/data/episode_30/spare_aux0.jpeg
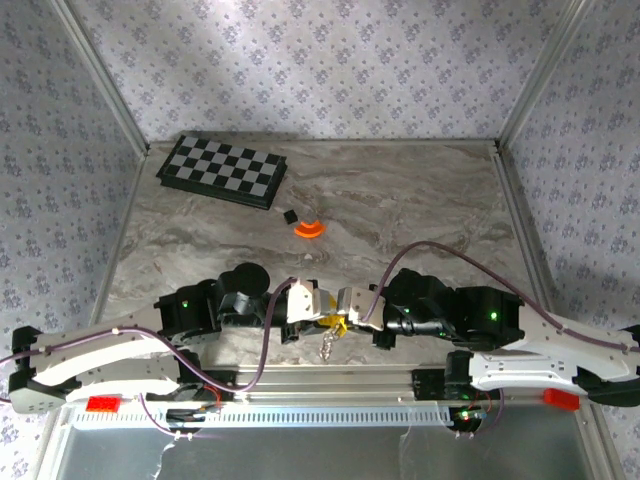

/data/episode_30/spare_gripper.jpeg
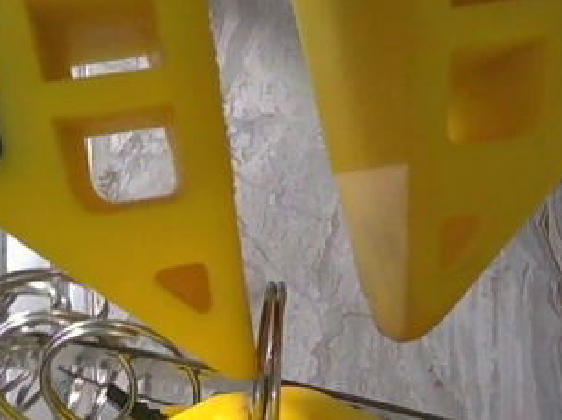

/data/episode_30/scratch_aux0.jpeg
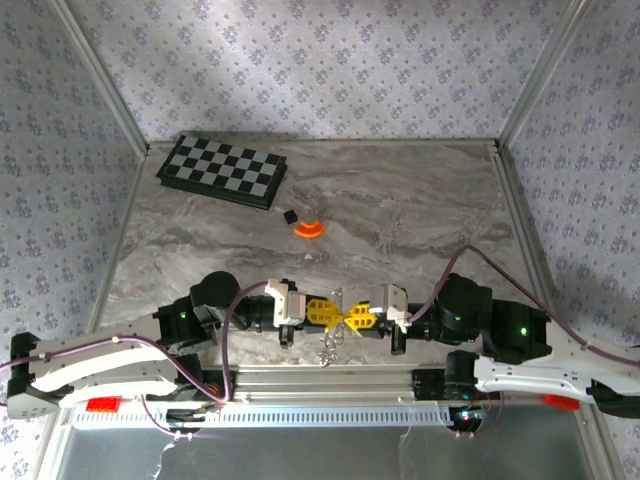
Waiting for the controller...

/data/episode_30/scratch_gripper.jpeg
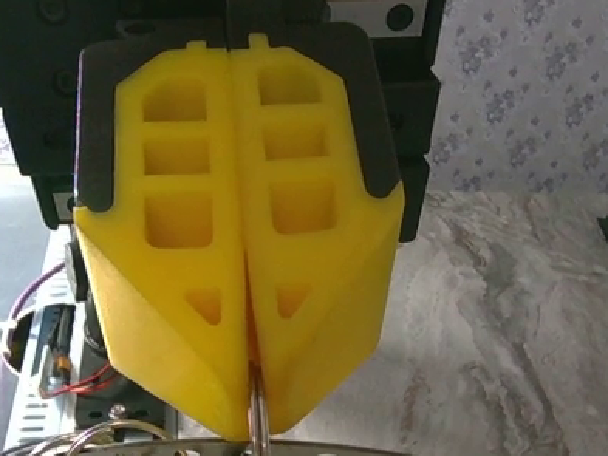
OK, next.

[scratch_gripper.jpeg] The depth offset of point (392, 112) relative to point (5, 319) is -37.5 centimetres.
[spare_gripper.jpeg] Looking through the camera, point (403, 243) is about 7.7 centimetres away.
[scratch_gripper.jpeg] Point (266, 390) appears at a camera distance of 8.0 centimetres.
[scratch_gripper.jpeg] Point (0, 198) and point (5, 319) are 20.0 centimetres apart.
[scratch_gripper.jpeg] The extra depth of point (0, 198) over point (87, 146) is 57.3 centimetres.
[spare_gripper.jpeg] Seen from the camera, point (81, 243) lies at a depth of 6.8 centimetres.
